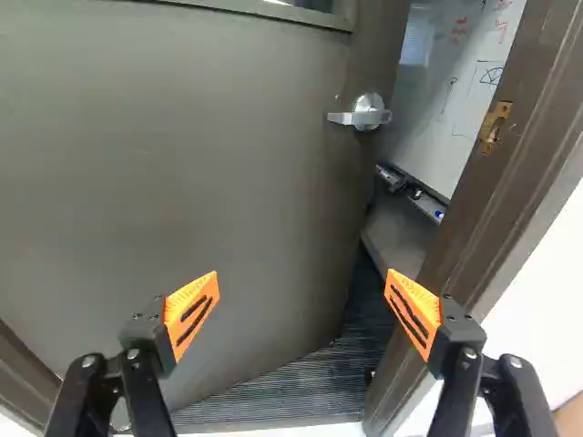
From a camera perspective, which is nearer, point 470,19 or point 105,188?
point 105,188

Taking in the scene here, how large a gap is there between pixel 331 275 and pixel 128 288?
0.595 metres

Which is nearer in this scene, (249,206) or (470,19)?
(249,206)

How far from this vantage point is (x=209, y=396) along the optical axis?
2.800 ft

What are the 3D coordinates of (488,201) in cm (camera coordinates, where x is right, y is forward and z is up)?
(27.4, 30.9, 3.7)

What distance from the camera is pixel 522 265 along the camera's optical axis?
30.8cm

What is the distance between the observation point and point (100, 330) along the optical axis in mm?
517

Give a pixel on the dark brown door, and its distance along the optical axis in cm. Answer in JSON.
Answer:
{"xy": [190, 165], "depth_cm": 42.7}

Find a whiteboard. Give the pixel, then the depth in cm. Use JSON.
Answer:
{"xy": [460, 91], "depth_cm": 73.9}

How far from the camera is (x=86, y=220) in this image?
396 mm

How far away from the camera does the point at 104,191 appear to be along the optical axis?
15.26 inches

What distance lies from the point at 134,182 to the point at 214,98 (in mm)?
214

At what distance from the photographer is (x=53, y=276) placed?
418 millimetres

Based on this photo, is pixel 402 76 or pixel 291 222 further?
pixel 402 76

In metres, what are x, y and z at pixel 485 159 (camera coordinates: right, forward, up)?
(0.283, 0.325, 0.103)

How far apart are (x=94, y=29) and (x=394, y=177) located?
108.7cm

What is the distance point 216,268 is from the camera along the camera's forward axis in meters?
0.572

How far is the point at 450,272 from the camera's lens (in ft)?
1.255

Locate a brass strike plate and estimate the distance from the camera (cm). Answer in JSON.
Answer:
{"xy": [493, 126], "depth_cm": 31.2}
